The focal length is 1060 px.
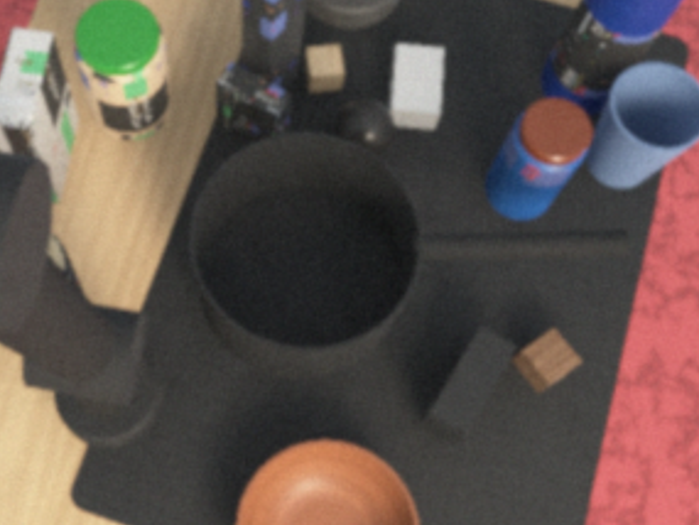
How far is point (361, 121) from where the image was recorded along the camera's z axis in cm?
101.2

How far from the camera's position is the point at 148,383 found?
3.049ft

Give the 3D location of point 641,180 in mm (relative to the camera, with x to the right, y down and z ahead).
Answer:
(279, -80, 1063)

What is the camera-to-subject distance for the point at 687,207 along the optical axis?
190.7cm

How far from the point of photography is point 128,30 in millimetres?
926

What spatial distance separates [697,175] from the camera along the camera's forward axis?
1930 mm

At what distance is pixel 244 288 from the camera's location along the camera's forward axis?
1.001m

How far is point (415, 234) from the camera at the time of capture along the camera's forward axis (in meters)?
0.930

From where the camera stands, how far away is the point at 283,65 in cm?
102.5

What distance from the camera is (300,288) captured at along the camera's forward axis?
1.006 m

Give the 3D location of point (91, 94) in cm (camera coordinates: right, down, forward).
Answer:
(-24.2, -15.8, 96.9)
